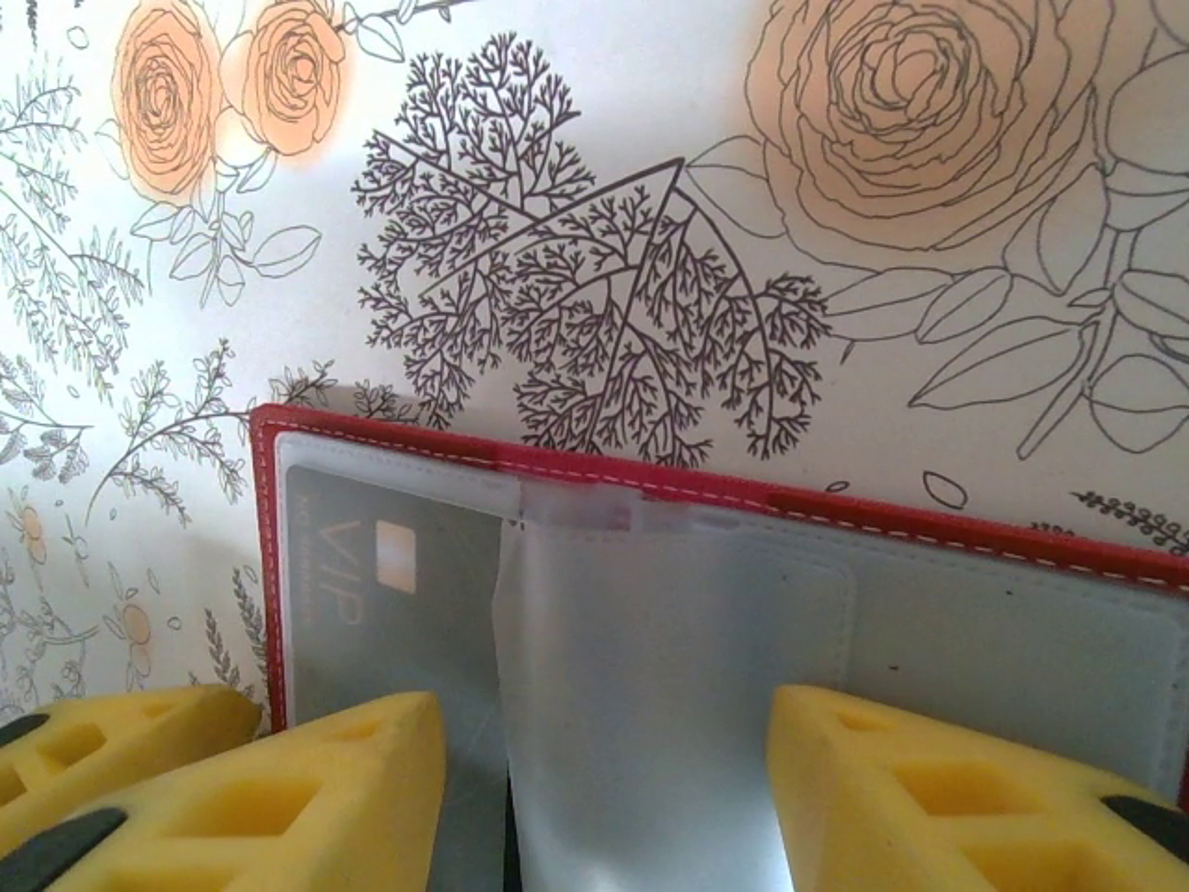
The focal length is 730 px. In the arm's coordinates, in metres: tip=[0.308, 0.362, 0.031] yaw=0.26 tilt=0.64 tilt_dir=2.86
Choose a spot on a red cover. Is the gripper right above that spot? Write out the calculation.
Red cover: pixel (1162, 571)
Spot straight below the gripper: (629, 705)
Gap right in the picture ~ 0.057 m
Gap up in the picture ~ 0.024 m
Picture right, in the arm's axes = (cos(yaw), sin(yaw)) = (cos(0.26), sin(0.26)) = (0.966, 0.257)
Picture up, in the arm's axes = (-sin(yaw), cos(yaw)) = (-0.257, 0.966)
Move = gap right * picture right + gap up * picture up = 0.057 * (0.966, 0.257) + 0.024 * (-0.257, 0.966) = (0.049, 0.038) m
Target = tip + move = (0.308, 0.362) + (0.049, 0.038) = (0.357, 0.400) m
Length of the move = sqrt(0.049**2 + 0.038**2) = 0.062 m
Lined up (within 0.02 m)? 0.062 >= 0.02, so no
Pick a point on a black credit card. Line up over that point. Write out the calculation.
Black credit card: pixel (394, 571)
Spot straight below the gripper: (629, 705)
Gap right in the picture ~ -0.043 m
Gap up in the picture ~ 0.013 m
Picture right, in the arm's axes = (cos(yaw), sin(yaw)) = (cos(0.26), sin(0.26)) = (0.966, 0.257)
Picture up, in the arm's axes = (-sin(yaw), cos(yaw)) = (-0.257, 0.966)
Move = gap right * picture right + gap up * picture up = -0.043 * (0.966, 0.257) + 0.013 * (-0.257, 0.966) = (-0.045, 0.002) m
Target = tip + move = (0.308, 0.362) + (-0.045, 0.002) = (0.263, 0.364) m
Length of the move = sqrt((-0.045)**2 + 0.002**2) = 0.045 m
Lined up before moving (within 0.02 m)? 0.045 >= 0.02, so no
